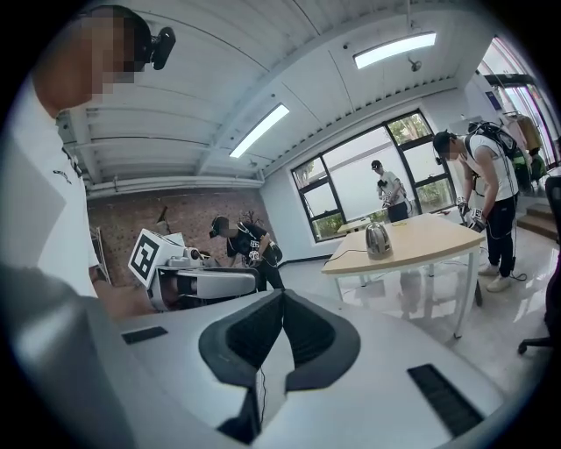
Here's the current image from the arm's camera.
* **point <393, 288> vs the kettle near <377, 239> nearer camera:** The kettle near <377, 239>
* **farther one between point <362, 252> and point <196, 161>:** Point <196, 161>
* **point <292, 168> camera distance:** 345 centimetres
